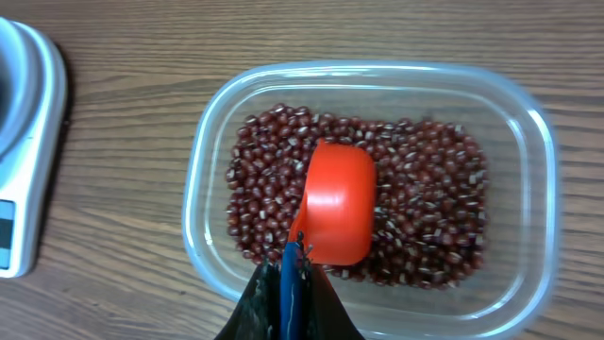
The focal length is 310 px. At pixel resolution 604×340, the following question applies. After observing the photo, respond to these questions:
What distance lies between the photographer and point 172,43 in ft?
0.859

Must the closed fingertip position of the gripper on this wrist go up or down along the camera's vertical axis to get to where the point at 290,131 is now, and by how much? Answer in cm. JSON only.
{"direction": "up", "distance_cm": 5.5}

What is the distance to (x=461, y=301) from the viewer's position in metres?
0.176

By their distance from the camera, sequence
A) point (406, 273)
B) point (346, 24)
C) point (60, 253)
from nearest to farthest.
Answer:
point (406, 273) < point (346, 24) < point (60, 253)

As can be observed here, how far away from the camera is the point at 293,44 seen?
0.765 feet

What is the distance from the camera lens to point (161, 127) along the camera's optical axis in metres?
0.250

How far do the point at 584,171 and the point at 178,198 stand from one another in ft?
0.868

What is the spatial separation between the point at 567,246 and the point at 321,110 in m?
0.158

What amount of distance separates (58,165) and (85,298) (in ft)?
0.388

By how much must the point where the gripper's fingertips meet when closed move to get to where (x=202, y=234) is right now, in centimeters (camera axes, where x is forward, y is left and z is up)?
(5.4, 4.7, 0.3)

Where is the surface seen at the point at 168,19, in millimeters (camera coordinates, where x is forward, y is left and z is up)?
(267, 115, 131)

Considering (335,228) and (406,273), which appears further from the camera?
(406,273)

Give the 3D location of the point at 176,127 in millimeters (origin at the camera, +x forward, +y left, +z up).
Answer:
(246, 100, 33)

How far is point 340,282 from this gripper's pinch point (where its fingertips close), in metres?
0.098

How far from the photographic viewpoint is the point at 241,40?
246mm

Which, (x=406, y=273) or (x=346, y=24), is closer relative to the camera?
(x=406, y=273)

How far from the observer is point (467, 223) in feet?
0.501

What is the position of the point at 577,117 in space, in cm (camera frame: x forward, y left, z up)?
(18.0, -16.4, 3.0)

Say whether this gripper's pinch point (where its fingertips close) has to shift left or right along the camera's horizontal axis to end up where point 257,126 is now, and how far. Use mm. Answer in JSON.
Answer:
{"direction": "left", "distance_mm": 23}

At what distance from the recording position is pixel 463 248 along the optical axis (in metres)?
0.151

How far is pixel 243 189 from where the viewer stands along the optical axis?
0.170 m

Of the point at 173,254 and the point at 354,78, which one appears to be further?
the point at 173,254

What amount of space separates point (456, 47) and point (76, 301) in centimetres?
34.0

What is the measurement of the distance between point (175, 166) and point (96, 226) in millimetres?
84

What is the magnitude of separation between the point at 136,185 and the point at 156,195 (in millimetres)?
21

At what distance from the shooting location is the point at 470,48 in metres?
0.201

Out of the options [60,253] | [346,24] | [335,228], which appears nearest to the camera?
[335,228]
